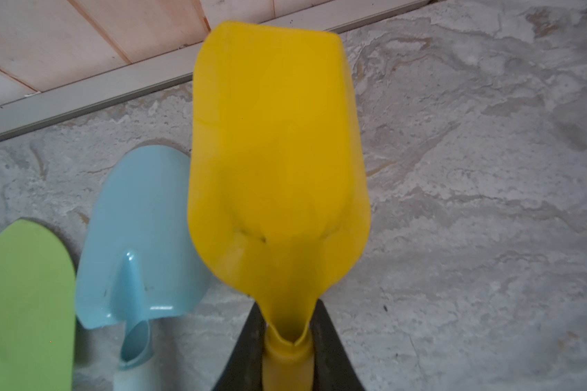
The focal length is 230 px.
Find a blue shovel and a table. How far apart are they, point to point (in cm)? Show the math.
Blue shovel: pixel (140, 234), depth ≈ 11.4 cm
Table: pixel (475, 191), depth ≈ 13.1 cm
Offset across the image ≈ 18.0 cm
Depth offset = 13.1 - 11.4 = 1.7 cm
Total distance = √(offset across the image² + depth offset²) = √(18.0² + 1.7²) = 18.1 cm
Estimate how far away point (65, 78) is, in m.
0.169
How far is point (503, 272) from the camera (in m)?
0.124
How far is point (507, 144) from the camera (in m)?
0.136
